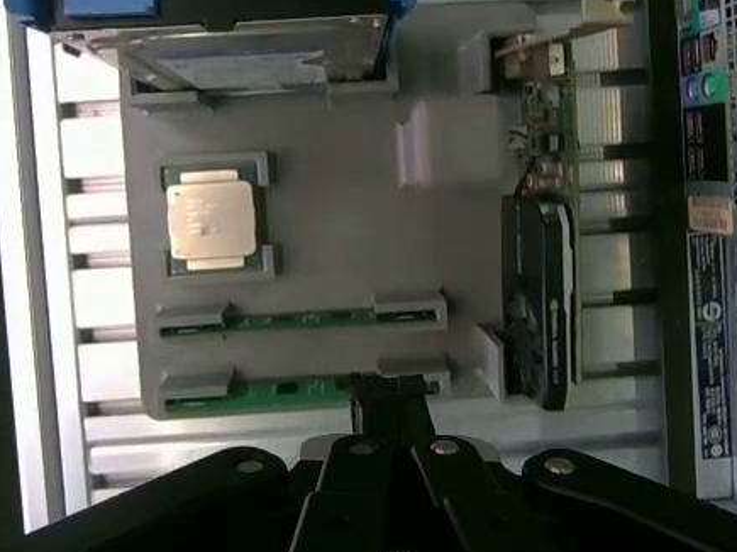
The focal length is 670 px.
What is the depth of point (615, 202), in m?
0.362
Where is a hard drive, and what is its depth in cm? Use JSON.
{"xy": [244, 58], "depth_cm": 24.2}
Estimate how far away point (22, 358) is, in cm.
35.3
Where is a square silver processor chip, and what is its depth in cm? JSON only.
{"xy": [212, 215], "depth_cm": 33.2}
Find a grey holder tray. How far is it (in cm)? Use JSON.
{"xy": [331, 143], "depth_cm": 34.7}
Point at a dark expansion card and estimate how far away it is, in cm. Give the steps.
Pixel: (539, 295)
Opposite edges: (535, 195), (544, 408)
Apparent size = √((544 - 535)² + (408 - 195)²) = 213 px
True size ≈ 9.2 cm
Depth = focal length · true size / apparent size = 670 · 9.2 / 213 = 28.9 cm
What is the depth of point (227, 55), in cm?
23.4
